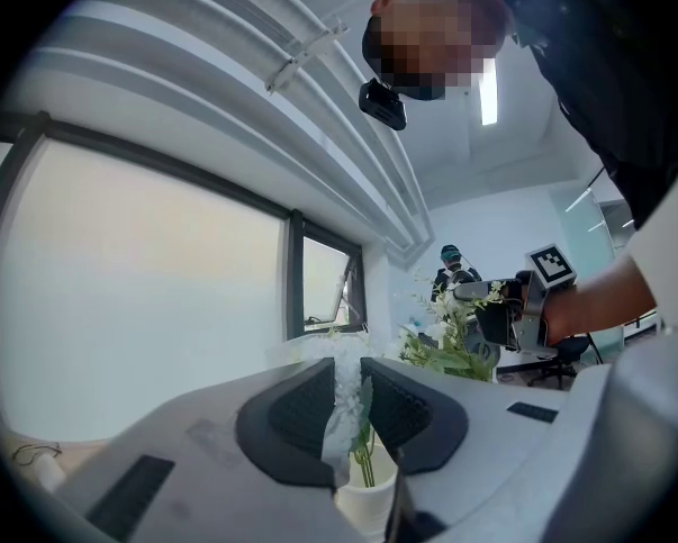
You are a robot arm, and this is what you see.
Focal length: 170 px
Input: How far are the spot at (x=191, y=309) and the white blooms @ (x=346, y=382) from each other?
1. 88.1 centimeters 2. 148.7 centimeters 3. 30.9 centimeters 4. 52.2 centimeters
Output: 1
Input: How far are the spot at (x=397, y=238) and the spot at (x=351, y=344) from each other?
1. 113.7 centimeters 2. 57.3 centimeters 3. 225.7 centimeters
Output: 3
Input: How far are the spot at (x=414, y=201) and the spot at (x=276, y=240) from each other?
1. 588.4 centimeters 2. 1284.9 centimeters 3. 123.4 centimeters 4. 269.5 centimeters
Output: 3
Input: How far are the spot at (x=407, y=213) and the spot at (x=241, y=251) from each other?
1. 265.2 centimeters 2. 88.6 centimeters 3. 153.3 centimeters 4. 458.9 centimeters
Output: 3
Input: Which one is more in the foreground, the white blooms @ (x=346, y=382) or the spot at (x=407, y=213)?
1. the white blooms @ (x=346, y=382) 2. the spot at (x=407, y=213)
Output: 1
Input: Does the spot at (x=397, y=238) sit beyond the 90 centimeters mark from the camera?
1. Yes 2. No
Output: 1
